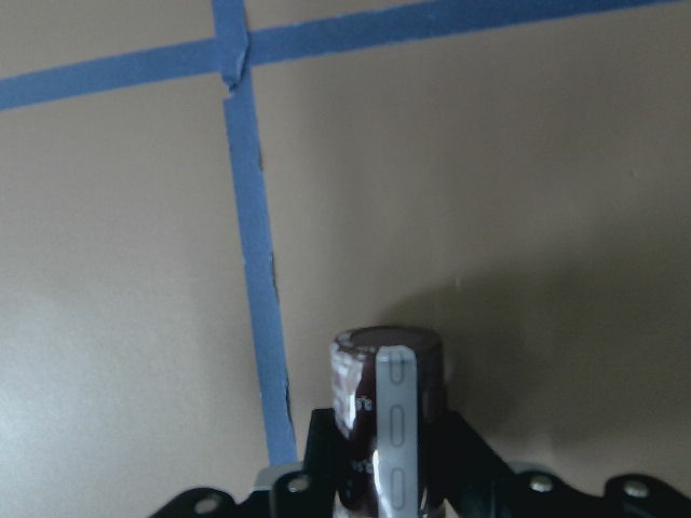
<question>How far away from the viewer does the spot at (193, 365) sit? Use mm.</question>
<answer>163mm</answer>
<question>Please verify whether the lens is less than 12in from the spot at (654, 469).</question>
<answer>Yes</answer>
